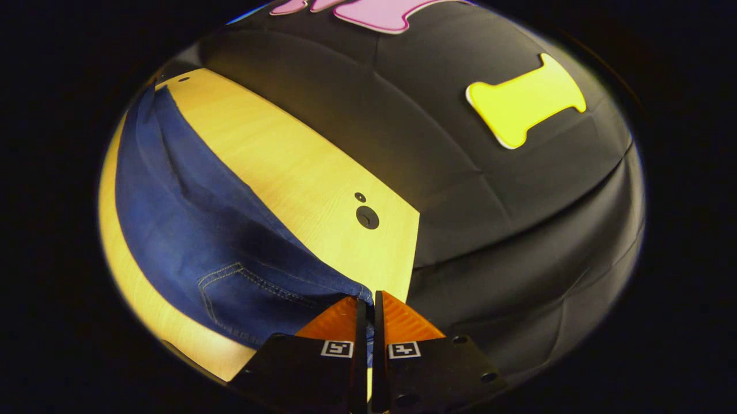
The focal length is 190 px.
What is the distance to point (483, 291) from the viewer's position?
428mm

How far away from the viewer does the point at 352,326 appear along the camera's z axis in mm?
82

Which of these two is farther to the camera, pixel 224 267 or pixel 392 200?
pixel 392 200

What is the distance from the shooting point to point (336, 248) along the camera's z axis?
273 mm

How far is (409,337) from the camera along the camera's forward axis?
0.068 metres

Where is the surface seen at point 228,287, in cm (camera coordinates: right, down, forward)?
(-12.3, 7.6, 11.2)

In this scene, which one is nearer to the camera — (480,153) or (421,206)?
(480,153)

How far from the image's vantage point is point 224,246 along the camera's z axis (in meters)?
0.125

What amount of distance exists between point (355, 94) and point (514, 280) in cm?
66.5

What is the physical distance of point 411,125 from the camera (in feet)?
1.018

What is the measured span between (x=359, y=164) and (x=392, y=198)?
12.4cm

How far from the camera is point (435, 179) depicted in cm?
39.6

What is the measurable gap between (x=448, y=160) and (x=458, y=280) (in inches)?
16.79

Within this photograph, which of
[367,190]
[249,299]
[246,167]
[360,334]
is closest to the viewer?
[360,334]

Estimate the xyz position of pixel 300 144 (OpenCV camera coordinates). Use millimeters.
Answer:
(-147, -164, 351)

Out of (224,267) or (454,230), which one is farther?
(454,230)

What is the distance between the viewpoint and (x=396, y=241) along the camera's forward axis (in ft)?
1.208

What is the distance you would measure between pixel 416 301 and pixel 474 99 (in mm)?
682

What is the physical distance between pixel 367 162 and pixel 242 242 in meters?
0.333

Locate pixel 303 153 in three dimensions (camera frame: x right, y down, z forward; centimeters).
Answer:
(-13.4, -13.5, 34.1)

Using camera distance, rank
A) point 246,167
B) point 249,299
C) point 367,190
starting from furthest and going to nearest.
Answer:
1. point 367,190
2. point 246,167
3. point 249,299

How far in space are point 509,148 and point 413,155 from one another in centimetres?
20.9

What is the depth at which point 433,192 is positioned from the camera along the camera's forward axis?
425mm
